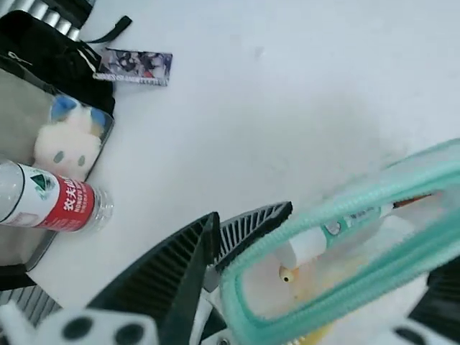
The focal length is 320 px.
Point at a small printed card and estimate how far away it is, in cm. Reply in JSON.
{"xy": [133, 67], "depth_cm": 43.7}
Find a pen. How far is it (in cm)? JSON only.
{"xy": [316, 241], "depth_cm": 16.9}
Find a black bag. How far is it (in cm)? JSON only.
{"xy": [51, 51], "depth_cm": 38.4}
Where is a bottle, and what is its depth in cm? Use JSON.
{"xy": [51, 203], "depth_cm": 33.3}
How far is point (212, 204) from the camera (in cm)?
35.7
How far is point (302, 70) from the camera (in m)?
0.354
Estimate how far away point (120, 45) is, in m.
0.503
